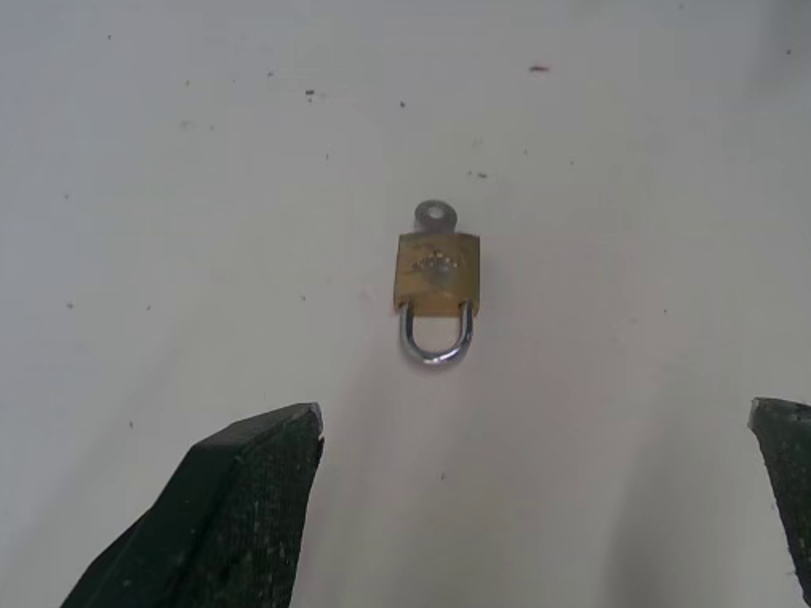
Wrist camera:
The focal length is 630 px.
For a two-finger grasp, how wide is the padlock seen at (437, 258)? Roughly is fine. 0.02 meters
